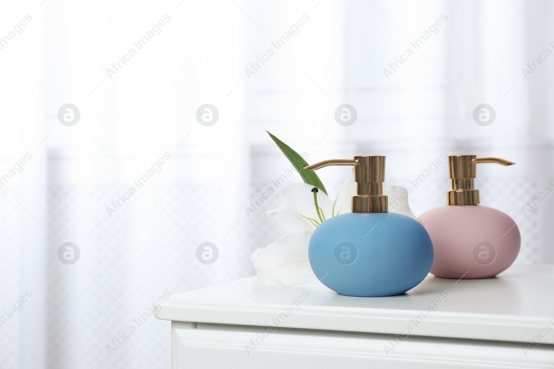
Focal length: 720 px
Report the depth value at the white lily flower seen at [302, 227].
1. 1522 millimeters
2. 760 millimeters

2. 760 millimeters

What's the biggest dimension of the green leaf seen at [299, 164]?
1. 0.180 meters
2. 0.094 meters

2. 0.094 meters

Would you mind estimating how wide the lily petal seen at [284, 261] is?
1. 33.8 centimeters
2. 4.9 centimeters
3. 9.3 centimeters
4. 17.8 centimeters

2. 4.9 centimeters

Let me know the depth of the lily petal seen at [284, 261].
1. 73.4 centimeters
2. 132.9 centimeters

1. 73.4 centimeters

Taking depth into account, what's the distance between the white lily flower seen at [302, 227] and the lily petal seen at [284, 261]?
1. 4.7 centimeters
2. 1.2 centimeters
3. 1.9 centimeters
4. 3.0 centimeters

1. 4.7 centimeters

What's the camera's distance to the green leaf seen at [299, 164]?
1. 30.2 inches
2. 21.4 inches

1. 30.2 inches

